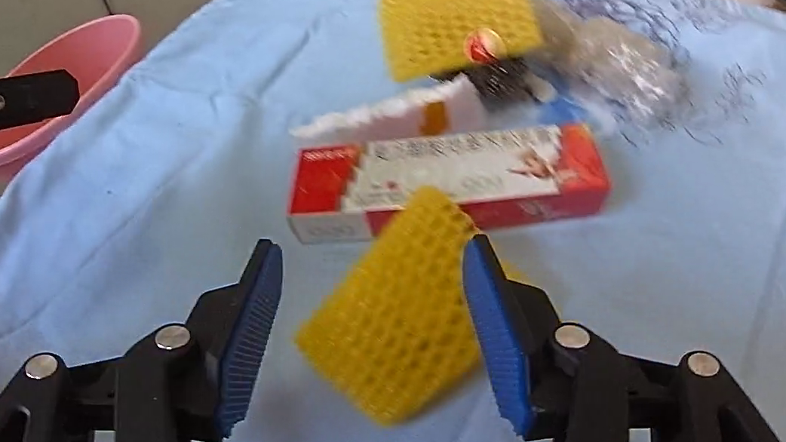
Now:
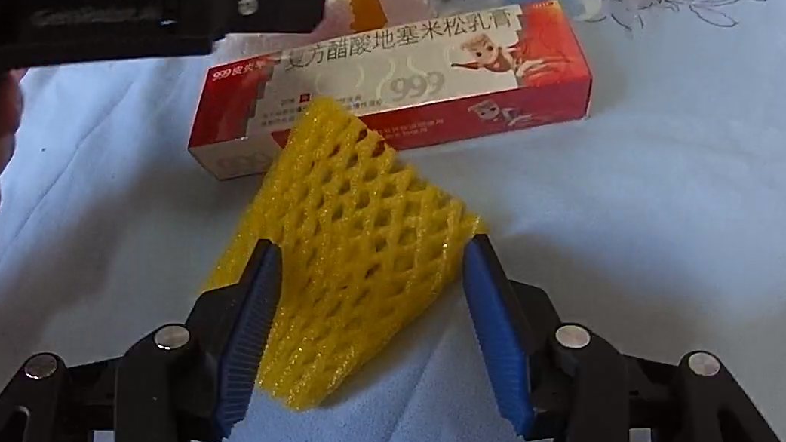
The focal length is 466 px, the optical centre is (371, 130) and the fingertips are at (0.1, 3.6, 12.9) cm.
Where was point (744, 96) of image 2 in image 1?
[724, 199]
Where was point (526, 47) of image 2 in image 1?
[563, 161]
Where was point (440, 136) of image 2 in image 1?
[496, 223]
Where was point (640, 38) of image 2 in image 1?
[645, 153]
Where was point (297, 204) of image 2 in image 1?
[381, 270]
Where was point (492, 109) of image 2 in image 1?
[535, 206]
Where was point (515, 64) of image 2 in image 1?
[554, 173]
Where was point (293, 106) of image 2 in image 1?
[382, 191]
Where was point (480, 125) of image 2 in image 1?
[525, 217]
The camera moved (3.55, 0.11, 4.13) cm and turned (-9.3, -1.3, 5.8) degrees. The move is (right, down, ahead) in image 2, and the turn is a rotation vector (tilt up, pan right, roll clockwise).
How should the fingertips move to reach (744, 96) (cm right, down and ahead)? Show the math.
In image 1: (724, 199)
Lens distortion: too large to triangulate
Depth ≈ 12.9 cm
Right of the camera ≈ 13.6 cm
Down from the camera ≈ -1.2 cm
Offset = (right, down, depth) - fingertips = (13.6, -1.2, 12.9) - (0.1, 3.6, 12.9) = (13.5, -4.8, 0.0) cm
Would closing now pinch that exact spot? no
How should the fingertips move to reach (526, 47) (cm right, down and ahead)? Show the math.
In image 1: (563, 161)
Lens distortion: too large to triangulate
Depth ≈ 14.0 cm
Right of the camera ≈ 4.9 cm
Down from the camera ≈ -2.6 cm
Offset = (right, down, depth) - fingertips = (4.9, -2.6, 14.0) - (0.1, 3.6, 12.9) = (4.8, -6.2, 1.1) cm
Would closing now pinch that exact spot? no
